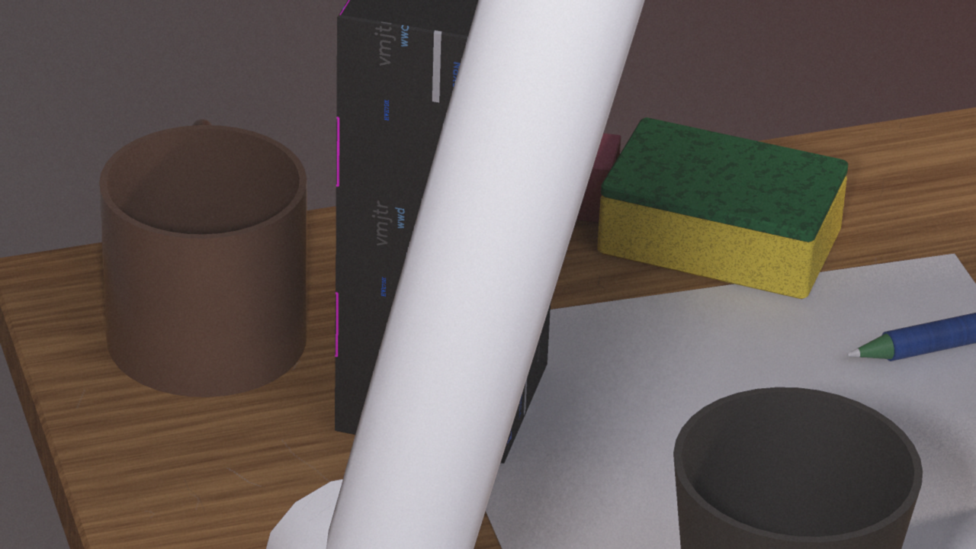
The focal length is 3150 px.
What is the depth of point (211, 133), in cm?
132.9
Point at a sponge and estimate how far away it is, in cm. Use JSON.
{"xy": [722, 207], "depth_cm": 136.8}
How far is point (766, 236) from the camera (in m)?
1.364
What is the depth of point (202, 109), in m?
3.259
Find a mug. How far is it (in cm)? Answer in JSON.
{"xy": [204, 284], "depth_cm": 127.3}
